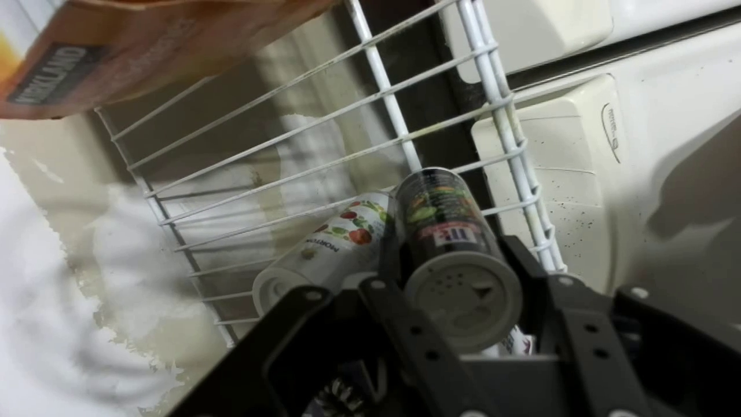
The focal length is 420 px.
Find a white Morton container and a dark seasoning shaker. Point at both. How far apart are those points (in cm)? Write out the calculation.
White Morton container: pixel (333, 246), depth ~ 18.6 cm
Dark seasoning shaker: pixel (443, 216), depth ~ 16.4 cm
Difference across the image ~ 4.7 cm
Depth difference = 18.6 - 16.4 = 2.2 cm
Total distance = sqrt(difference across the image**2 + depth difference**2) = sqrt(4.7**2 + 2.2**2) = 5.2 cm
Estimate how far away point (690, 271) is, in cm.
47.5
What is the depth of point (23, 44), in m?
0.123
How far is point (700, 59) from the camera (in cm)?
39.8
